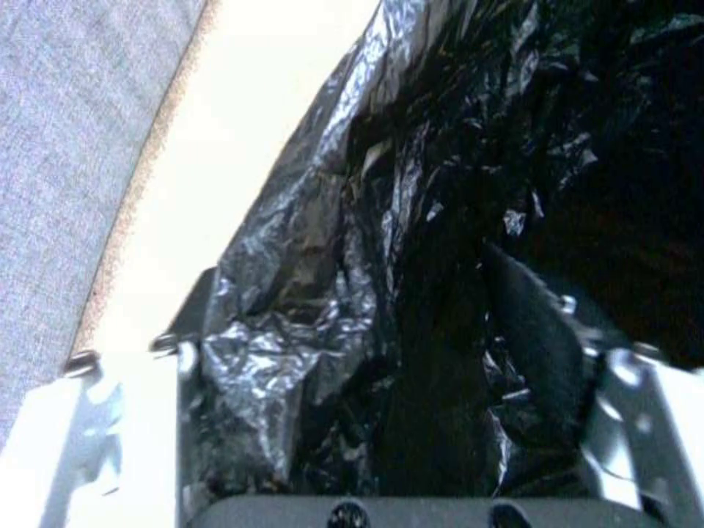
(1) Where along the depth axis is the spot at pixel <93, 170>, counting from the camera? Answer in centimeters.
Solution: 34.1
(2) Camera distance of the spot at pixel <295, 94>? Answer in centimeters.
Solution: 39.4
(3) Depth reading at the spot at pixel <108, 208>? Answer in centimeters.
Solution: 36.5
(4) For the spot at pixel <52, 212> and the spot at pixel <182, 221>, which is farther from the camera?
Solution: spot at pixel <182, 221>
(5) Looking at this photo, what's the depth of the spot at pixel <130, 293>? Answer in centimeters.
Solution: 36.4
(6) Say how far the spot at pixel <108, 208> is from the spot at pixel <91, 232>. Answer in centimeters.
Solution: 2.5
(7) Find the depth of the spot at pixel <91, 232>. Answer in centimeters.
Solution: 35.2
